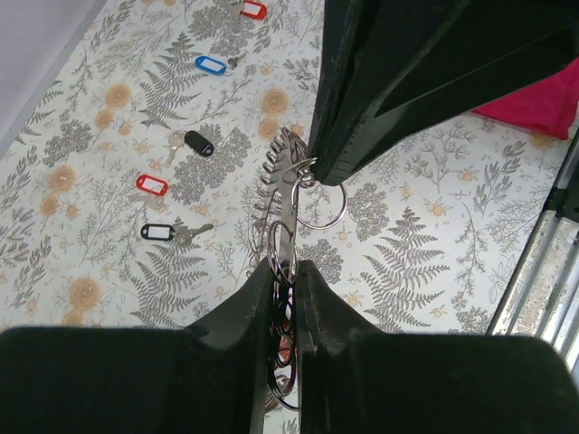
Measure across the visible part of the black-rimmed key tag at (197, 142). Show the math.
True span ≈ 4.8 cm
Edge pixels: (186, 134), (212, 154)
Span in the image = √((212 - 186)² + (154 - 134)²) = 33 px
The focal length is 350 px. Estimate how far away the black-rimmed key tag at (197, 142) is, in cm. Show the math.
Distance from the camera = focal length · true span / span in the image = 350 · 4.8 / 33 = 50.9 cm
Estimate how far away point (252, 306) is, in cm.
9.1
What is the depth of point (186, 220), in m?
0.47
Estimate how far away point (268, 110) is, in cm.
48.8
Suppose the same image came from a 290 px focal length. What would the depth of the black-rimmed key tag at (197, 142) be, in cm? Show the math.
Distance from the camera = focal length · true span / span in the image = 290 · 4.8 / 33 = 42.2 cm
